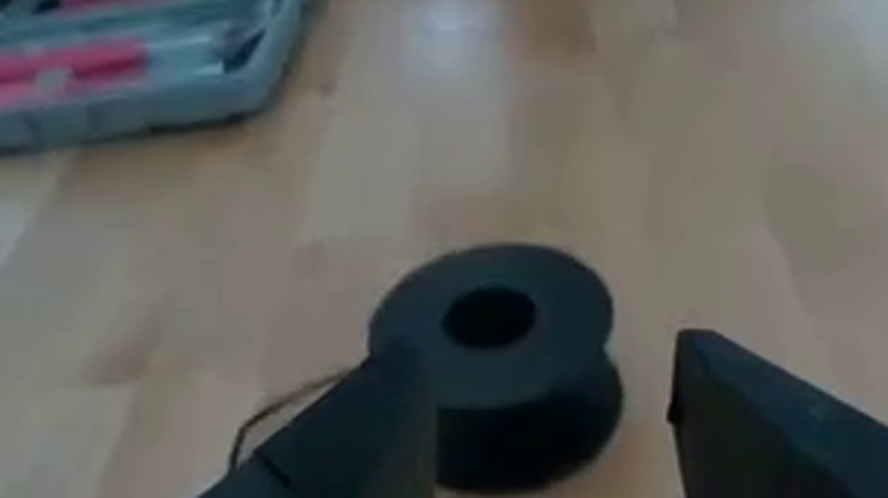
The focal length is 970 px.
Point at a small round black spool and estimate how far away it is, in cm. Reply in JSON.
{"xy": [498, 315], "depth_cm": 27.1}
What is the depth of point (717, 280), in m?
0.313
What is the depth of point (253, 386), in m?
0.309
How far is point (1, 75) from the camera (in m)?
0.520
